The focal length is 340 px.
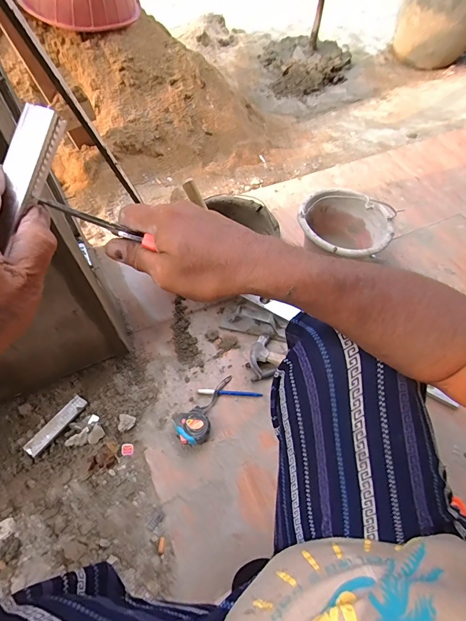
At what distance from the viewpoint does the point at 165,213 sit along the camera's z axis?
27.1 centimetres

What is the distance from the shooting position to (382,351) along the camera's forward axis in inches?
12.09

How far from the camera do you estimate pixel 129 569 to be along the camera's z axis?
1.974 feet

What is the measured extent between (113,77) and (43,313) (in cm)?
101.6

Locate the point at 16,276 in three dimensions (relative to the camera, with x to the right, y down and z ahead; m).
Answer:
(-0.150, -0.023, 0.233)

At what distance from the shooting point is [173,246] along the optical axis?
0.867 feet

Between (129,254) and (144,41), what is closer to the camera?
(129,254)

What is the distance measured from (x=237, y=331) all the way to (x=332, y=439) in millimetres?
536

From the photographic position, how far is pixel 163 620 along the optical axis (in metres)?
0.337

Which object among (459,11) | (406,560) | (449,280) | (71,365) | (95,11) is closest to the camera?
(406,560)

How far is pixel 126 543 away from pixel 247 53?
2650mm

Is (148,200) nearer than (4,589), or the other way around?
(4,589)

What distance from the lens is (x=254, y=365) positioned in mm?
789

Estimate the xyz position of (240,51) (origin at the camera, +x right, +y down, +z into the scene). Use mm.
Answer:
(46, -1696, 2202)

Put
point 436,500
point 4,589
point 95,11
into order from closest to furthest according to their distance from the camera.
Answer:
point 436,500 → point 4,589 → point 95,11

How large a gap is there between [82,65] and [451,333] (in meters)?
1.420

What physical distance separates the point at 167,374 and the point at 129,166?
31.63 inches

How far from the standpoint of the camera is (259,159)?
1.353 meters

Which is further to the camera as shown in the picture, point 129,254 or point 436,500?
point 436,500

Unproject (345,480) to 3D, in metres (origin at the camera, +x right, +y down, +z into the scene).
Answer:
(0.118, 0.179, 0.355)

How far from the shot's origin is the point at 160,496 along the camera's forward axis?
2.214ft

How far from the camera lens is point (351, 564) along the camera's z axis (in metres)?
0.317

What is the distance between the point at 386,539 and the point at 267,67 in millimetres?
2483
